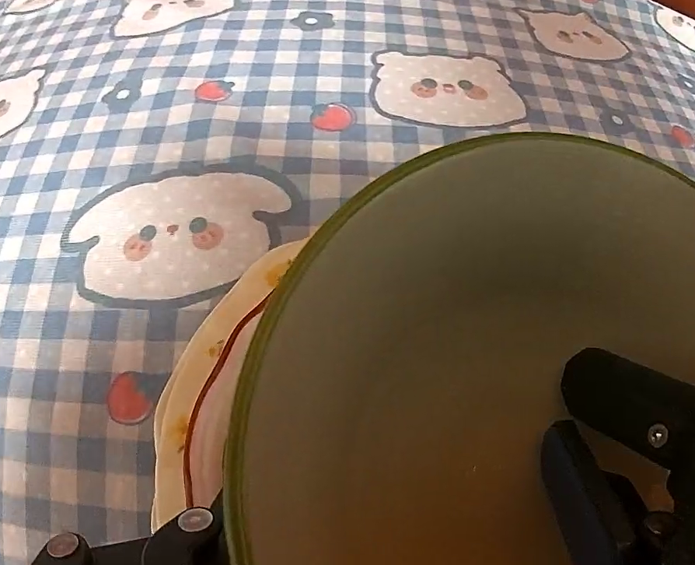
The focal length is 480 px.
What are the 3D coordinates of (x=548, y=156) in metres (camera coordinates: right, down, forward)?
(0.039, -0.026, 0.087)

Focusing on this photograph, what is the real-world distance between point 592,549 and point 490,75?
0.304 meters

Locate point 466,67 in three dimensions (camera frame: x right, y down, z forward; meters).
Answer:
(0.077, -0.150, 0.300)

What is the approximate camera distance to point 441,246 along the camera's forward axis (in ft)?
0.302

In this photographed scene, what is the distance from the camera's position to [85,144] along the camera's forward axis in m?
0.251

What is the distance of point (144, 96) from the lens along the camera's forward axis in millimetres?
270

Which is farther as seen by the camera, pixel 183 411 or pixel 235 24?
pixel 235 24

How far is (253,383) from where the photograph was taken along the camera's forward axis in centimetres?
6.4

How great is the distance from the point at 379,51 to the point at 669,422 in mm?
296

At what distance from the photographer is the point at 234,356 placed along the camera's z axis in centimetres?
14.2

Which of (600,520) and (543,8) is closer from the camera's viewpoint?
(600,520)

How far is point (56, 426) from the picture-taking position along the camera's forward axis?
17.7cm

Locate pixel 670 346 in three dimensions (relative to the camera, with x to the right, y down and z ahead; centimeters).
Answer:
(8.1, 1.6, 10.1)

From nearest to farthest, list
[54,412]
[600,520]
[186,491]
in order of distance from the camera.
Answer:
[600,520] → [186,491] → [54,412]

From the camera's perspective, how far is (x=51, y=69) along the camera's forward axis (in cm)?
28.8

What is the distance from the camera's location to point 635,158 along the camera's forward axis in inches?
3.39

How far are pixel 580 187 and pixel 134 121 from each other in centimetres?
25.9

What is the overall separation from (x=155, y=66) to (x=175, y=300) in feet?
0.592

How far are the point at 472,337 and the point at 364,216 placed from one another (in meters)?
0.045

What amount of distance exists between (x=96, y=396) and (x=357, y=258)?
0.164m

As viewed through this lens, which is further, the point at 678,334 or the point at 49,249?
the point at 49,249

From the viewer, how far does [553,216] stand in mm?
96

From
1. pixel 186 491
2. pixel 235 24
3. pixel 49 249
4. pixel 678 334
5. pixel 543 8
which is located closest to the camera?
pixel 678 334
